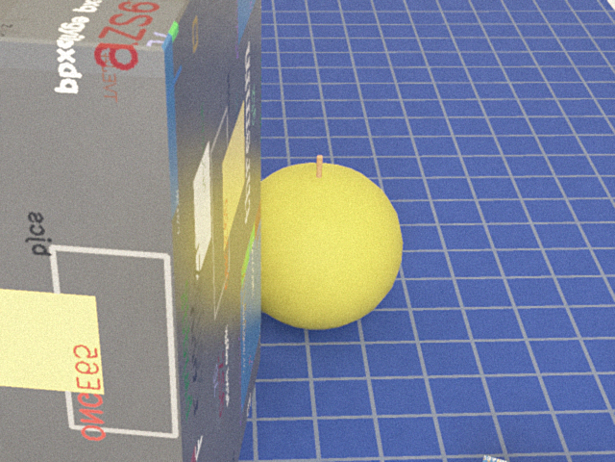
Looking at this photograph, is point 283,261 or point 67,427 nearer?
point 67,427

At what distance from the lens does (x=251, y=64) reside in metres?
0.424

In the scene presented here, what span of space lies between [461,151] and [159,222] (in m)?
0.431

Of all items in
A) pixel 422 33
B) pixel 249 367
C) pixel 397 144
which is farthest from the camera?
pixel 422 33

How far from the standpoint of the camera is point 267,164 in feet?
2.246

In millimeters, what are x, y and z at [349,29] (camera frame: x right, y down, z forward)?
(31, -148, 861)

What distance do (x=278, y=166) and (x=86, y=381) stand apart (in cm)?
37.0

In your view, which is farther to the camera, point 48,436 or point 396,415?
point 396,415

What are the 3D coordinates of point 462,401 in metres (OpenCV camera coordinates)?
(0.067, 0.074, 0.508)

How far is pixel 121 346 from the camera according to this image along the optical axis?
31.7 centimetres

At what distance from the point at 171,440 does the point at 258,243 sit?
0.548 ft

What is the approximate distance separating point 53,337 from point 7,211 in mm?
40

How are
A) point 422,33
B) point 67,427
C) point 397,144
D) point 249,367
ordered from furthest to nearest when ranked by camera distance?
1. point 422,33
2. point 397,144
3. point 249,367
4. point 67,427

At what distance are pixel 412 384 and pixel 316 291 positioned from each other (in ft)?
0.197

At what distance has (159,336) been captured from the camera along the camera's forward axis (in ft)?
1.029

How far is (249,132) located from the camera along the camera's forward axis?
17.03 inches

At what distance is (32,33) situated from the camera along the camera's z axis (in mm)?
275

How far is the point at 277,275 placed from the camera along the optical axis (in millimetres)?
511

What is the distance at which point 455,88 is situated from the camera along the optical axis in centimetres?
77.9

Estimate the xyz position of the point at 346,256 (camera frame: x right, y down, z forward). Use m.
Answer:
(0.017, 0.011, 0.507)

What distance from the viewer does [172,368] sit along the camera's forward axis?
0.319m

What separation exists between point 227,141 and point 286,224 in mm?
134

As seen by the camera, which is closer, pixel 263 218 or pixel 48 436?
pixel 48 436
